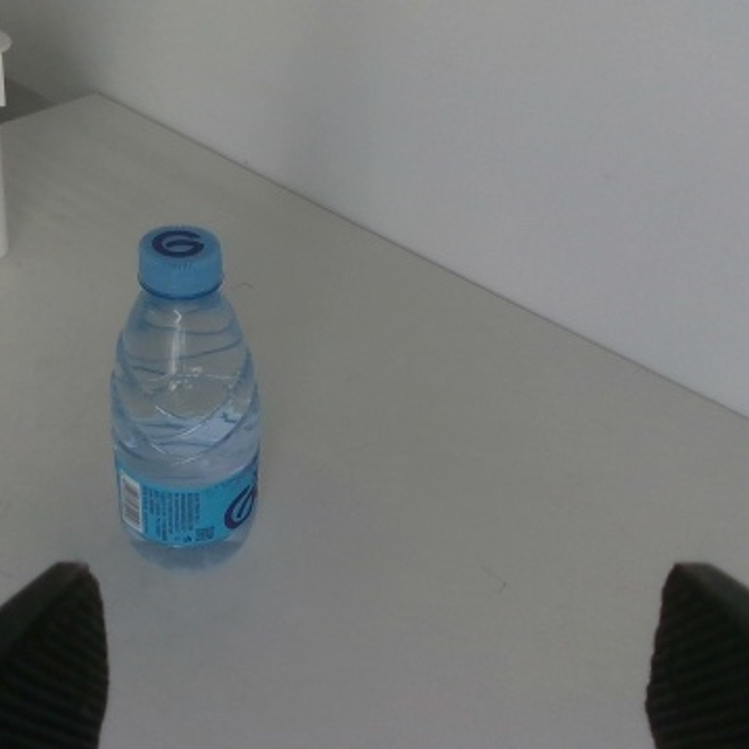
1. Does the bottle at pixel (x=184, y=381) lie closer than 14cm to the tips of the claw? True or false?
false
